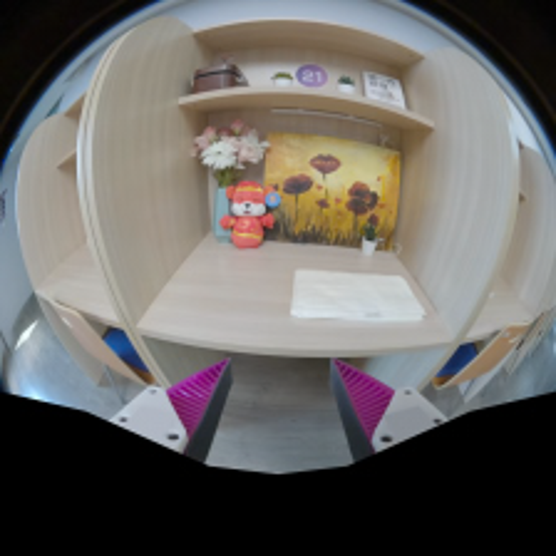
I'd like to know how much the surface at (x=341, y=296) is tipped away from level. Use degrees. Approximately 3°
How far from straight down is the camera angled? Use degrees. Approximately 56°
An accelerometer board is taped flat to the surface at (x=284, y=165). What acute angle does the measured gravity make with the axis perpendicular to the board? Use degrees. Approximately 79°
